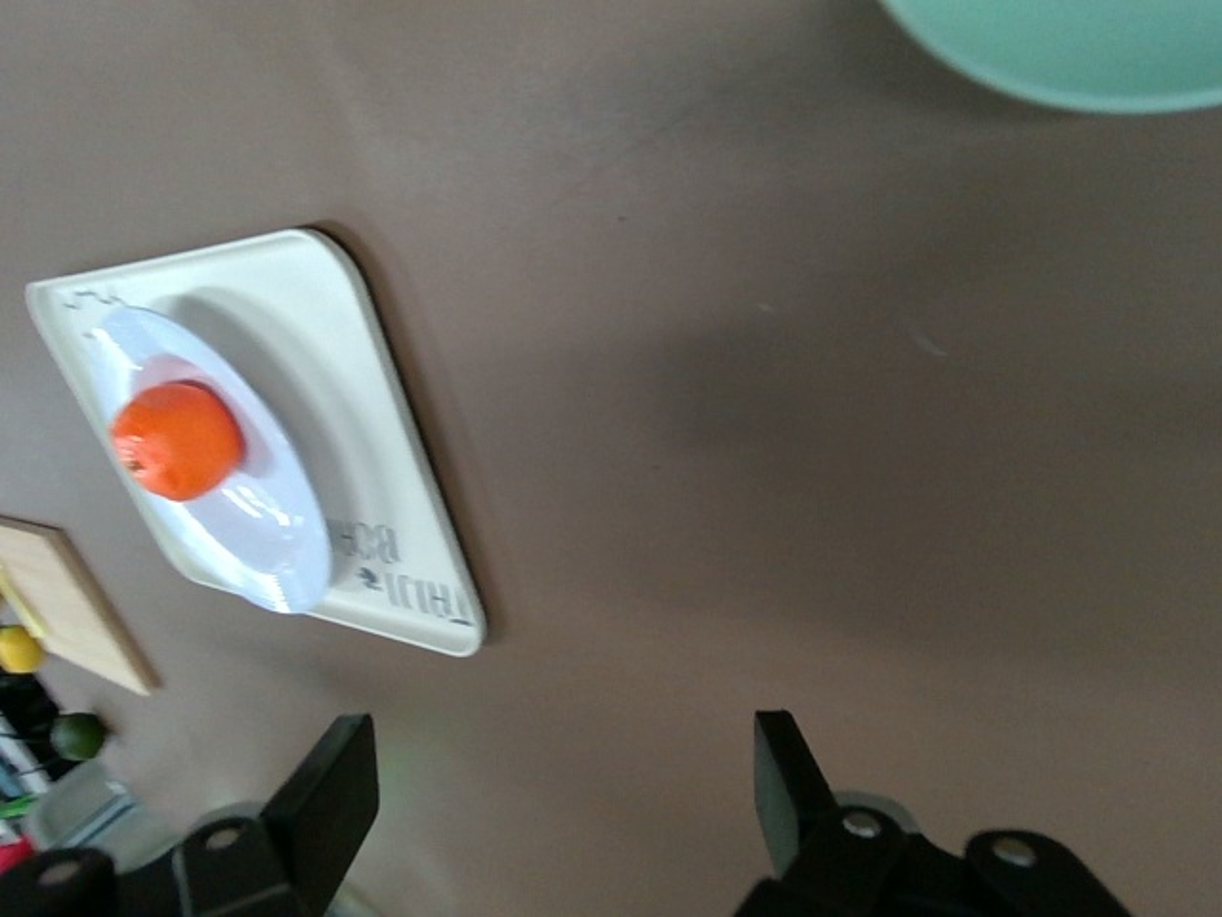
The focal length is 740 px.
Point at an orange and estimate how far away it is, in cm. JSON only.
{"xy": [176, 434], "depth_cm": 45.9}
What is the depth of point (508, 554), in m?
0.410
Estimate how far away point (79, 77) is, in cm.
41.3
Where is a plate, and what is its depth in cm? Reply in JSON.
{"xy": [256, 543], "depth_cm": 55.5}
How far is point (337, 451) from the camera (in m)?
0.446
